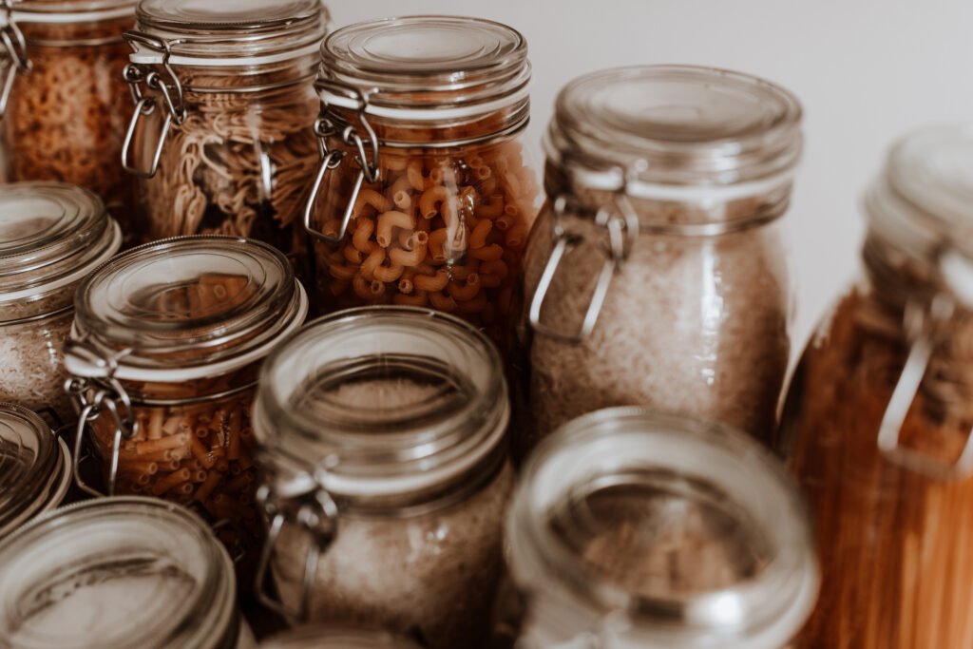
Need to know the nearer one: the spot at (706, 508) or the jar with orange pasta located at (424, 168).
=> the spot at (706, 508)
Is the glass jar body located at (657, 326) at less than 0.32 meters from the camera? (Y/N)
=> N
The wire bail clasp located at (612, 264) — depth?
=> roughly 53.8 centimeters
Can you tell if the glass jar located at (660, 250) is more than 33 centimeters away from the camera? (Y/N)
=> Y
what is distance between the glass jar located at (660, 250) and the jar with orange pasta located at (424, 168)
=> roughly 12.8 centimeters
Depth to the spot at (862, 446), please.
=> roughly 50.2 centimeters
